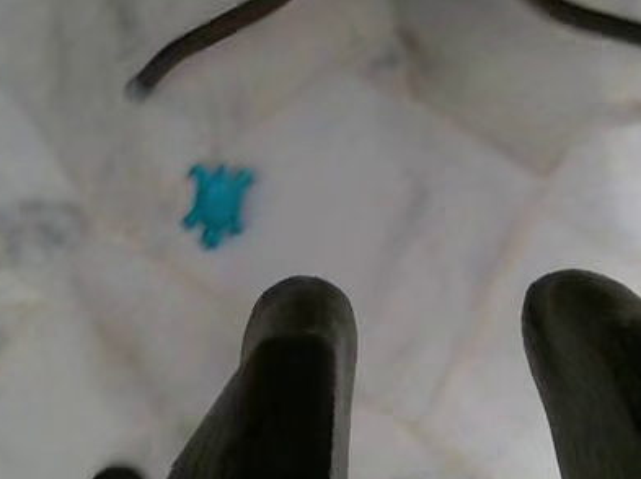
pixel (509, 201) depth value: 0.651 m
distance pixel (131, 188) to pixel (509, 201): 0.393 m
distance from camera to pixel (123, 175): 0.708 m
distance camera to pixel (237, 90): 0.717 m
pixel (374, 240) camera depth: 0.658 m
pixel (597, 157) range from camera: 0.651 m
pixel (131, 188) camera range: 0.703 m
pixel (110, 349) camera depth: 0.666 m
